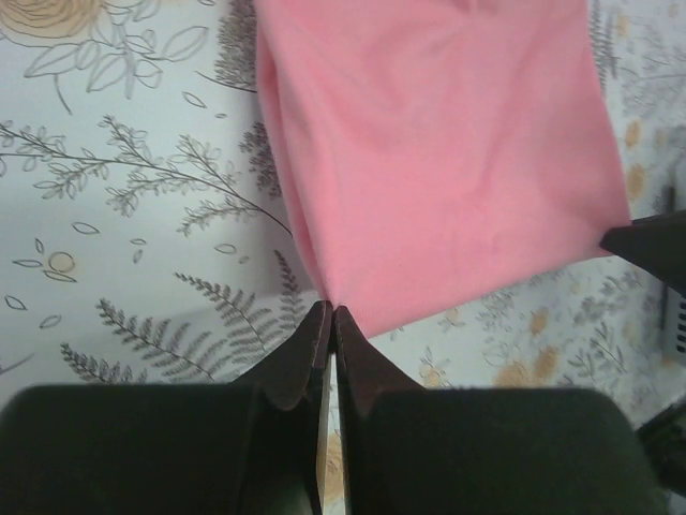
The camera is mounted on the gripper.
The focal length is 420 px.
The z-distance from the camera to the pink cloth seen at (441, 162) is 0.214 meters.
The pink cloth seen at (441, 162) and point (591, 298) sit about 0.207 meters from each other.
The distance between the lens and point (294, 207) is 0.170 meters.
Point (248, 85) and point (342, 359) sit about 0.127 meters from each other.
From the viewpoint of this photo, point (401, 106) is 0.201 meters away.
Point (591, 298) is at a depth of 0.332 meters.
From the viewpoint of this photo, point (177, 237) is 0.165 meters away.
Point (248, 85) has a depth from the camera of 0.171 meters.
